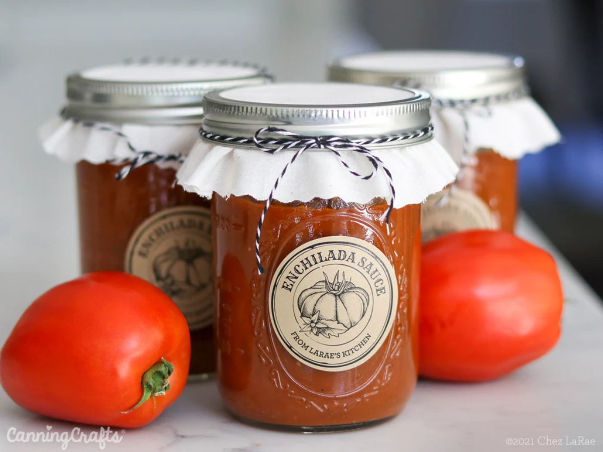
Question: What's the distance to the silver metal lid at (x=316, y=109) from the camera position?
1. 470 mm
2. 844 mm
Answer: 1. 470 mm

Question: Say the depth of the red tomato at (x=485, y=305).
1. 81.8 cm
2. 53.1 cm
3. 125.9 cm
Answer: 2. 53.1 cm

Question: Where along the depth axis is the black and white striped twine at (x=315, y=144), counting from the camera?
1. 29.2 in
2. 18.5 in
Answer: 2. 18.5 in

